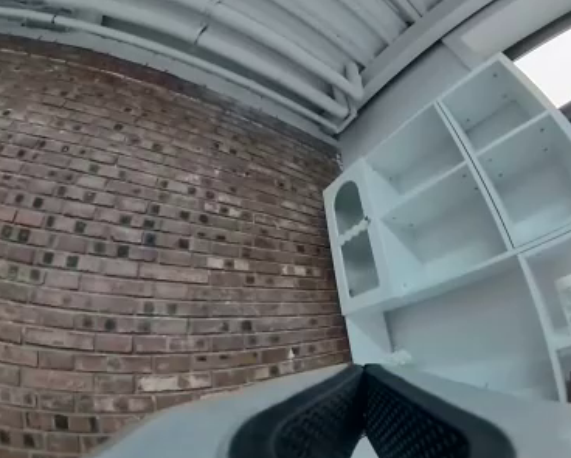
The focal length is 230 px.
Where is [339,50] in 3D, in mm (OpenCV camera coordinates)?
(281, -1250, 1430)

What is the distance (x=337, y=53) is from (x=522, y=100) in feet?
4.234

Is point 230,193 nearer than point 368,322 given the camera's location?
No

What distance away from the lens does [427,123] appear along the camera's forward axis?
2.583 ft

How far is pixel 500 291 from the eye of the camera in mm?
575

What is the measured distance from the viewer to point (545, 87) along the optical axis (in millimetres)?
708

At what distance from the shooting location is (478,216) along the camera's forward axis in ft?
2.253

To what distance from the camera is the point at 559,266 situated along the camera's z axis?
40.3cm

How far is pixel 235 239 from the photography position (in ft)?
3.272

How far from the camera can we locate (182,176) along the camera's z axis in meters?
1.011

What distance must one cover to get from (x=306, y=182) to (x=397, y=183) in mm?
529

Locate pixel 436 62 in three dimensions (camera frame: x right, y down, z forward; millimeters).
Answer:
(830, -1073, 1095)

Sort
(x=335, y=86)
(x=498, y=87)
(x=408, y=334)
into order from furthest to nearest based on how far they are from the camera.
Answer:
(x=335, y=86) → (x=408, y=334) → (x=498, y=87)

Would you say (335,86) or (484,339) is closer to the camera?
(484,339)

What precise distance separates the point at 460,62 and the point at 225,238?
1527mm

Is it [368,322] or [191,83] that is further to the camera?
[191,83]

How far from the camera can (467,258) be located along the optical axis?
694 mm

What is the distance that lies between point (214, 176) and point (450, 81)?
132.9 centimetres

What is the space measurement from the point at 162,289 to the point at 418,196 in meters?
0.924

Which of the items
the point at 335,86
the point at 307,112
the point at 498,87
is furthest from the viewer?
the point at 307,112

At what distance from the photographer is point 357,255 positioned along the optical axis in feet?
3.013

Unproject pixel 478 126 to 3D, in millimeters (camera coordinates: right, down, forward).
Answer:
(763, -469, 727)

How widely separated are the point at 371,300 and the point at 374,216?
1.060 feet
